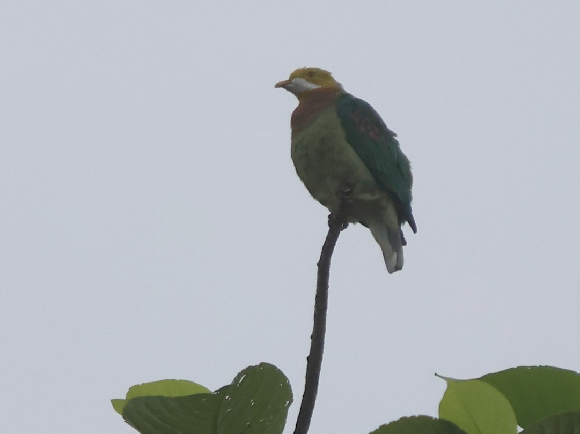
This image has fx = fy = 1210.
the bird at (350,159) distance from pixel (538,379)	0.485 m.
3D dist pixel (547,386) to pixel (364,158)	0.496 m.
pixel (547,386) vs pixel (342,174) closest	Pixel (547,386).
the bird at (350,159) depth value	1.025 m.
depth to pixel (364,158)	1.037 m.
